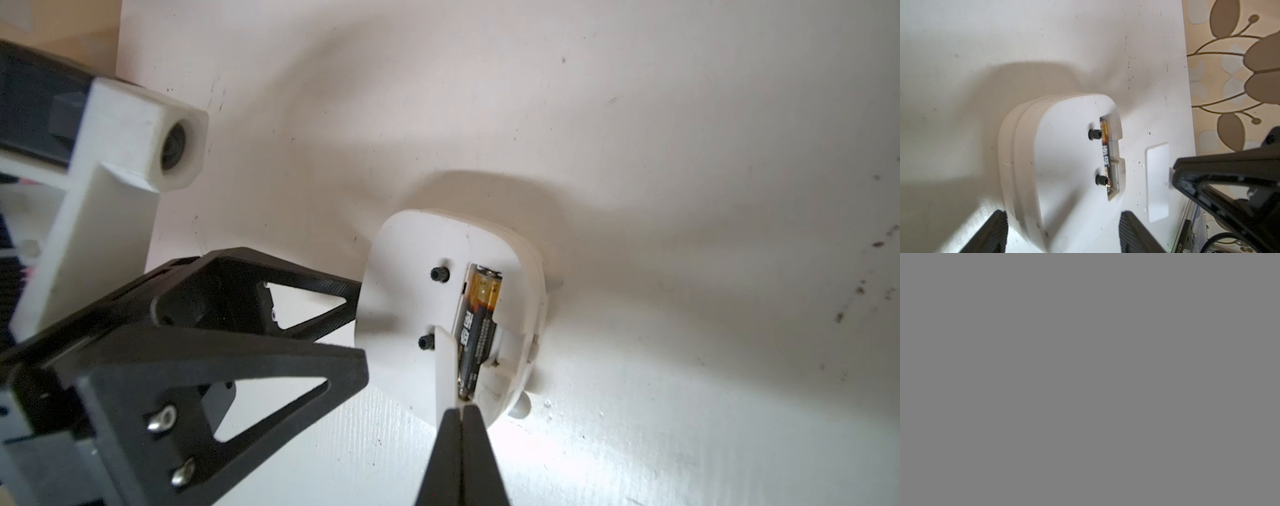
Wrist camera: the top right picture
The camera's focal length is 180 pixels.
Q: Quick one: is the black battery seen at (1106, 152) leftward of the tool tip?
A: No.
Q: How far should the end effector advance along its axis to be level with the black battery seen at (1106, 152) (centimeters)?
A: Around 5.5 centimeters to go.
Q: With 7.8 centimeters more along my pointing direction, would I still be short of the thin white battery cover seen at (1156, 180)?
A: Yes.
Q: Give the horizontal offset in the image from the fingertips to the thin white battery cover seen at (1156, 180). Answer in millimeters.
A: Looks like 150 millimeters right.
